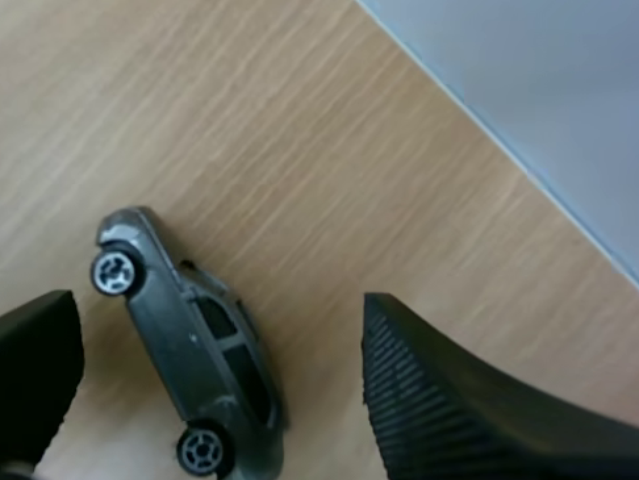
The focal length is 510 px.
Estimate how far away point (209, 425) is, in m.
0.108
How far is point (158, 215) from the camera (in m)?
0.129
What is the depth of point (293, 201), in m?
0.131
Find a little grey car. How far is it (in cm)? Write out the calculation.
Pixel: (191, 359)
Opposite edges: (154, 366), (250, 319)
Apparent span = √((250 - 154)² + (366 - 319)²) = 107 px
Physical span ≈ 2.3 cm
Distance from the camera = focal length · physical span / apparent span = 510 · 2.3 / 107 = 11.0 cm
